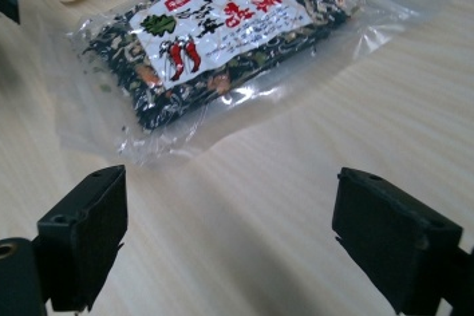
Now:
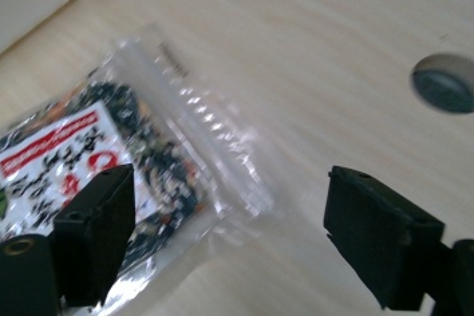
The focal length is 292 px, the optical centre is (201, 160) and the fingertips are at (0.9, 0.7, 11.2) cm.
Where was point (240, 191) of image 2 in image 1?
[389, 4]
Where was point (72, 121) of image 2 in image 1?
out of view
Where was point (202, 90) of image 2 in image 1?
out of view
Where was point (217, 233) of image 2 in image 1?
[369, 30]
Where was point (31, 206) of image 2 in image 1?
[197, 23]
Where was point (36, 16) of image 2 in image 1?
out of view
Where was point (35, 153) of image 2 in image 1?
out of view
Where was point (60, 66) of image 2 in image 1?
out of view
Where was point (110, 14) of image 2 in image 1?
out of view
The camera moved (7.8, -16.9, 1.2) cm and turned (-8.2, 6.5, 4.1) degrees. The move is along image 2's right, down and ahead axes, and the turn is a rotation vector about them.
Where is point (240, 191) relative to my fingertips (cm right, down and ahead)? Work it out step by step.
Match in image 1: (389, 4)
Lens distortion: small
Corrected for the turn = (389, 4) rotated by (8.2, -6.5, -4.1) degrees = (347, -55)
Disparity in y = -55 - 191 = -246 px
Pixels from centre = -55 - 160 = -215 px
Depth = (focal length · move down - pixels from centre · move ahead) / disparity = (292 · (-16.9) - (-215) · 1.2) / (-246) = (-4934.8 - (-258)) / (-246) = -4676.8 / (-246) = 19.0 cm
Right of the camera = (x - centre x) · depth / focal length = (240 - 201) · 19.0 / 292 = 2.5 cm
Down from the camera = (y - centre y) · depth / focal length = (191 - 160) · 19.0 / 292 = 2.0 cm
From the fingertips = (right, down, depth) - fingertips = (2.5, 2.0, 19.0) - (0.9, 0.7, 11.2) = (1.6, 1.3, 7.8) cm
Between the fingers? no
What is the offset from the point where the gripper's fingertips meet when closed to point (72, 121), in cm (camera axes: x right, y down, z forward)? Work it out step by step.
Match in image 1: out of view, so can't triangulate
Depth ≈ 21.4 cm
Right of the camera = (x - centre x) · depth / focal length = (72 - 201) · 21.4 / 292 = -9.5 cm
Down from the camera = (y - centre y) · depth / focal length = (121 - 160) · 21.4 / 292 = -2.9 cm
From the fingertips = (right, down, depth) - fingertips = (-9.5, -2.9, 21.4) - (0.9, 0.7, 11.2) = (-10.4, -3.6, 10.2) cm
Between the fingers? no
